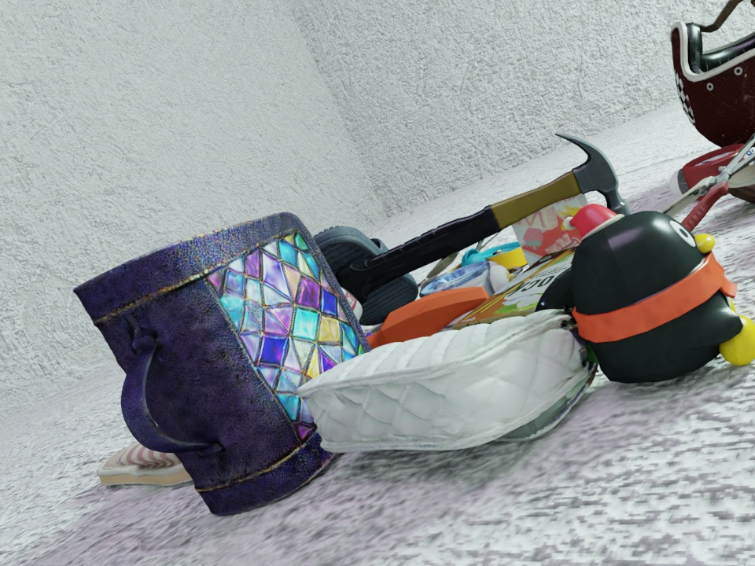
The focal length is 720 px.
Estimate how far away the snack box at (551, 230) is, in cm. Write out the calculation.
Edges: (514, 233), (588, 202)
Real size across the view ~ 9.5 cm
Apparent size = sqrt((588 - 514)**2 + (233 - 202)**2) = 80 px
Depth = focal length * real size / apparent size = 720 * 9.5 / 80 = 85.5 cm
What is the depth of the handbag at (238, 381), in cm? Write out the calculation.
Edges: (188, 239), (286, 496)
Real size across the view ~ 22.5 cm
Apparent size = sqrt((286 - 188)**2 + (496 - 239)**2) = 275 px
Depth = focal length * real size / apparent size = 720 * 22.5 / 275 = 58.9 cm
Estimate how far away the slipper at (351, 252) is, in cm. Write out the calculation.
Edges: (329, 228), (382, 322)
Real size across the view ~ 13.9 cm
Apparent size = sqrt((382 - 329)**2 + (322 - 228)**2) = 108 px
Depth = focal length * real size / apparent size = 720 * 13.9 / 108 = 92.7 cm
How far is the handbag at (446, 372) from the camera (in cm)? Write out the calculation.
Edges: (314, 424), (594, 365)
Real size across the view ~ 20.3 cm
Apparent size = sqrt((594 - 314)**2 + (424 - 365)**2) = 286 px
Depth = focal length * real size / apparent size = 720 * 20.3 / 286 = 51.1 cm
